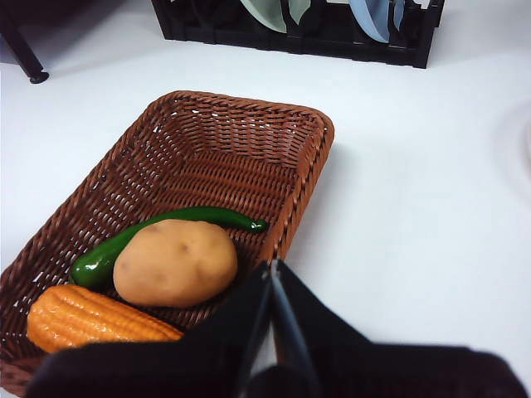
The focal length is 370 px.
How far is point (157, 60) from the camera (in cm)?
55.6
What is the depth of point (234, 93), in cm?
49.0
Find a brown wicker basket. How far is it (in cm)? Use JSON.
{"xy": [250, 157], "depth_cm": 39.5}
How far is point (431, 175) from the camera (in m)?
0.376
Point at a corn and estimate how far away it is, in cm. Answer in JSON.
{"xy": [70, 315], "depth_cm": 25.3}
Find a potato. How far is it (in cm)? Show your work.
Position in the image: (177, 263)
Edge pixels: (116, 260), (236, 266)
Span in pixels = √((236 − 116)² + (266 − 260)²) = 120 px
True span ≈ 8.5 cm
Distance = focal length × true span ÷ span in pixels = 370 × 8.5 ÷ 120 = 26.2 cm
